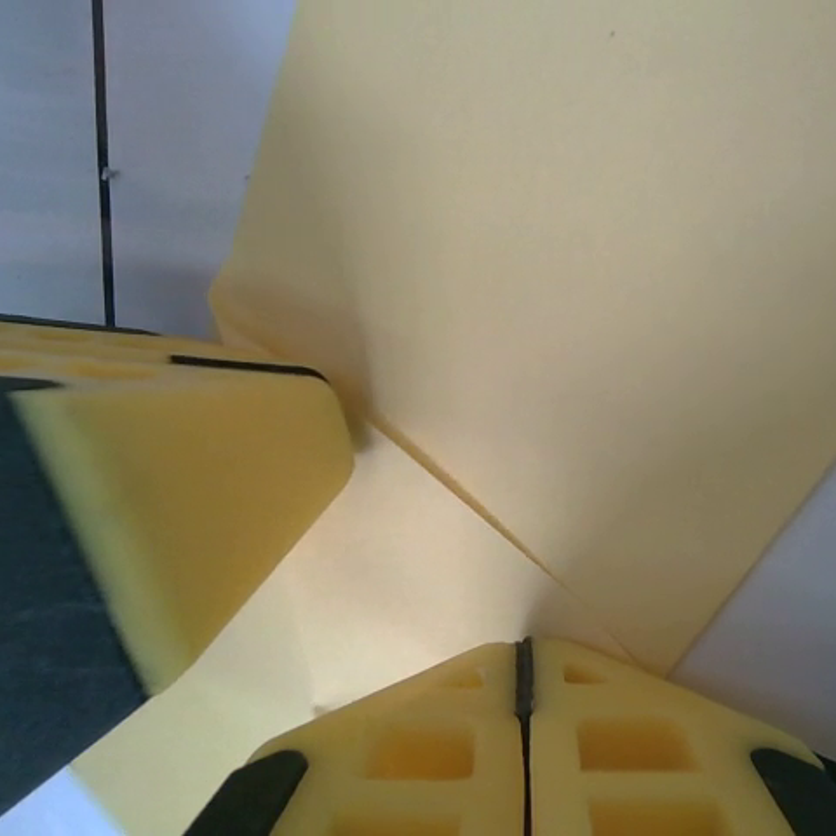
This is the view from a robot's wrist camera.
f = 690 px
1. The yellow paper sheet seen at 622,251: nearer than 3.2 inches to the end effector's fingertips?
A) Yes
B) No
A
